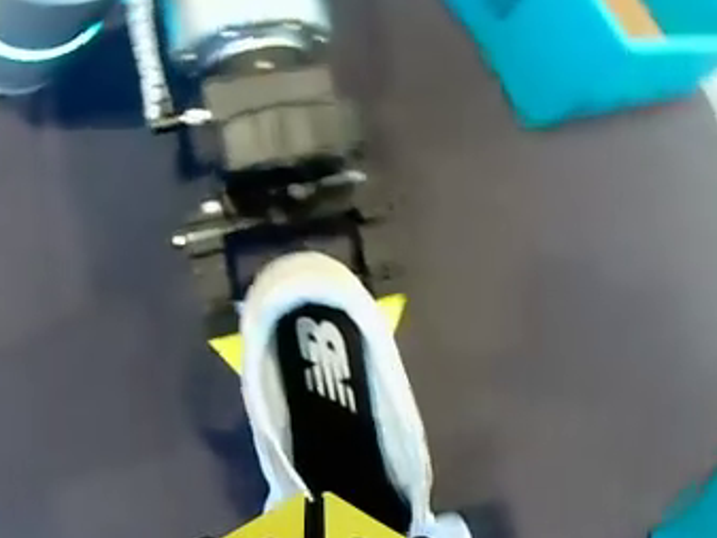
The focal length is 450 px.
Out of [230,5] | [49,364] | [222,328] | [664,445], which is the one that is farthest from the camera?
[664,445]

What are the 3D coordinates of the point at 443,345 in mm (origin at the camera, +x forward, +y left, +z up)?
(322, -63, -55)

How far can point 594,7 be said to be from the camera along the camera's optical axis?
22.4cm

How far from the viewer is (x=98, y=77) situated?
310 millimetres

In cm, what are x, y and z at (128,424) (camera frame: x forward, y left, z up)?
(27.9, 16.6, -10.9)

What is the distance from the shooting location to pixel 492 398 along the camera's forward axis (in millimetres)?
322

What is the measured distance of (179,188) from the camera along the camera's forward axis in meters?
0.31

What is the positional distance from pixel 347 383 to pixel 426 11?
330 millimetres

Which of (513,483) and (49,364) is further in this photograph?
(513,483)

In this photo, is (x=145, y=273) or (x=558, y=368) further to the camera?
(x=558, y=368)

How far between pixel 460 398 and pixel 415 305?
7.8cm

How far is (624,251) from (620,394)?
0.417ft

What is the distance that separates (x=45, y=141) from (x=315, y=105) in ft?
0.87

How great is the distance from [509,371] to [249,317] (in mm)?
212

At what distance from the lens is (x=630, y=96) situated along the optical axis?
34.4cm

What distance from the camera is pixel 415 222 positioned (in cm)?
33.1

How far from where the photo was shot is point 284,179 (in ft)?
0.71

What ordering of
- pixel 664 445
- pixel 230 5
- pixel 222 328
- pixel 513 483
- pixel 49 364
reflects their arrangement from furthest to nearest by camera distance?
pixel 664 445
pixel 513 483
pixel 49 364
pixel 222 328
pixel 230 5

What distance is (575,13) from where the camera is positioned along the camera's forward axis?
24.2 cm

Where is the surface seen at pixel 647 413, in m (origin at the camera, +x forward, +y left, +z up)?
(0.344, -0.278, -0.124)

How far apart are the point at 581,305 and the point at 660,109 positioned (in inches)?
10.44

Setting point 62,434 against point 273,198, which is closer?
point 273,198

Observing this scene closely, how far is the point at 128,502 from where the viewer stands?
0.27 meters
